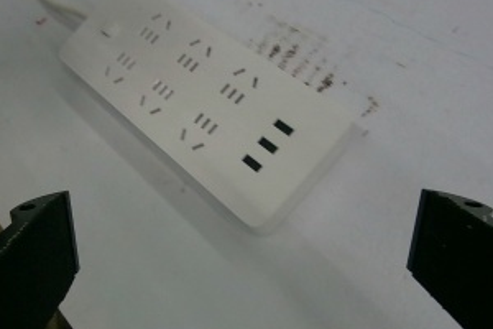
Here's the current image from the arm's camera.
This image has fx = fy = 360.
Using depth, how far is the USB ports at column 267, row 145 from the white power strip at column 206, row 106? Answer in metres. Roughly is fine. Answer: I'd say 0.05 m.
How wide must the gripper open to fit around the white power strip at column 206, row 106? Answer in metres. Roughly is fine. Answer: My estimate is 0.08 m.
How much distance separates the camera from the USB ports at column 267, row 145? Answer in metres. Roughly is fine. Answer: Estimated at 0.21 m.
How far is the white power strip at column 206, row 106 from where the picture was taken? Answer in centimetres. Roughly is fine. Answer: The depth is 23 cm.
